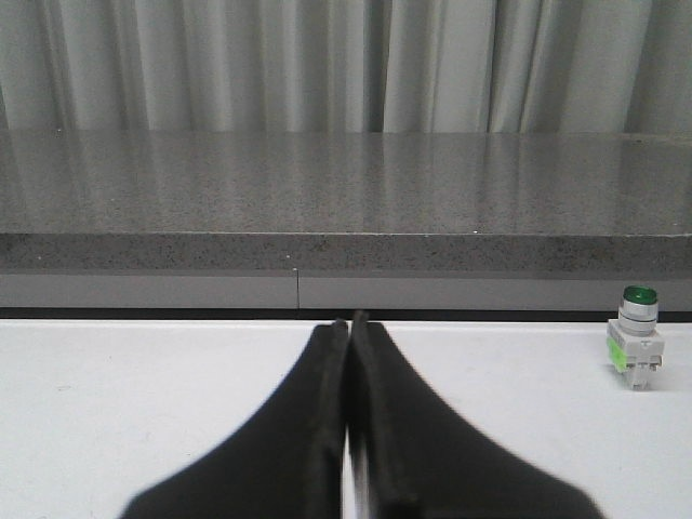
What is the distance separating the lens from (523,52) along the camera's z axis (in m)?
1.05

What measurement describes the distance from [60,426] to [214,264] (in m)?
0.19

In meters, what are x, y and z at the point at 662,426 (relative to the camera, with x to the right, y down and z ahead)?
(0.234, 0.142, 0.397)

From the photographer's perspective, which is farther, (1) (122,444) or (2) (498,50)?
(2) (498,50)

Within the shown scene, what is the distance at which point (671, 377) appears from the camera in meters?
0.45

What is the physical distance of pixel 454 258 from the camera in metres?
0.52

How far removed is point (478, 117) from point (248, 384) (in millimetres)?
816

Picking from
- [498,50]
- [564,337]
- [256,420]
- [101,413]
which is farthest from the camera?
[498,50]

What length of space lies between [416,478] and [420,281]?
48.4 centimetres

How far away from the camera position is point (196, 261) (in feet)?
1.73

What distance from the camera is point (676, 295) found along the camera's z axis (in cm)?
53.6

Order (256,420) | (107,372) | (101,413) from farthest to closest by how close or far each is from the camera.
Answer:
(107,372) > (101,413) > (256,420)

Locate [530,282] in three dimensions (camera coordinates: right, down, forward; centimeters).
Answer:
(18.6, 4.8, 53.9)

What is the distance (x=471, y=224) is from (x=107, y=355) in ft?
1.22

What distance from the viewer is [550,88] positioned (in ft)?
3.63

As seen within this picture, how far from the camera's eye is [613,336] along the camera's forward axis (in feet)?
1.47

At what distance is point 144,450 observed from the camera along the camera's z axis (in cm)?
37.6

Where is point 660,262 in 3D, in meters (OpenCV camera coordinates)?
(0.301, 0.026, 0.514)

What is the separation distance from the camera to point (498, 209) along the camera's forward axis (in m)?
0.59

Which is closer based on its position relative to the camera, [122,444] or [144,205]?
[122,444]

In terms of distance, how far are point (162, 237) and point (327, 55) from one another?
0.71 m

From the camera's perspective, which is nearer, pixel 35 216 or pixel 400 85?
pixel 35 216

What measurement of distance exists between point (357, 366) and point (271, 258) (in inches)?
16.78
